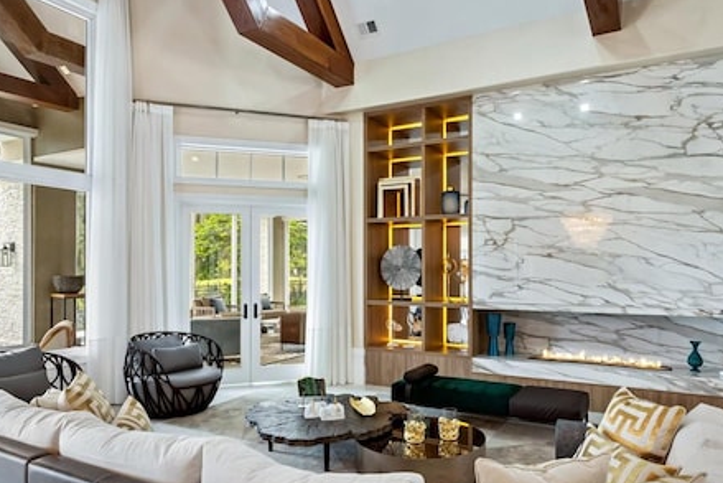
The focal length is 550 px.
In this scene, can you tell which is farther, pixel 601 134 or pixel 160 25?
pixel 160 25

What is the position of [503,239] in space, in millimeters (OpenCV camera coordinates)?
(1481, -13, 5649)

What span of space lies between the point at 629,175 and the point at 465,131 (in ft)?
6.60

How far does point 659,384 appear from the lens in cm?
474

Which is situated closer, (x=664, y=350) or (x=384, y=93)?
(x=664, y=350)

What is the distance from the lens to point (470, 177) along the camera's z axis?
19.4 feet

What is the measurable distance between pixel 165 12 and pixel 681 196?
5.61 metres

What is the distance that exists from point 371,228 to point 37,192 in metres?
3.47

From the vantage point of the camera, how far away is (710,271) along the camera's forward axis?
15.4ft

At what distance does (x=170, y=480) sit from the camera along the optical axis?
1.85m

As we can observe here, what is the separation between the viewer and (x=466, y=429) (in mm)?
3563

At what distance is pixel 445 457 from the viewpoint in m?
3.06

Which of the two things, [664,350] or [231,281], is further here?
[231,281]

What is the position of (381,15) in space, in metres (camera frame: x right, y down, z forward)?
(0.23, -2.43, 6.04)

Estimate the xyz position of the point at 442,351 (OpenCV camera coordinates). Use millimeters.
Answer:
(923, 1254, 6130)

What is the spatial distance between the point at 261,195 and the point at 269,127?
802mm

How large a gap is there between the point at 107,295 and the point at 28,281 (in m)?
0.74

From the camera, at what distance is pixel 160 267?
19.5 ft

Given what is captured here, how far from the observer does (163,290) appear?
5981mm

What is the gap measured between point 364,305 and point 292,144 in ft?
6.96

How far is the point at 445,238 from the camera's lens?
21.3ft
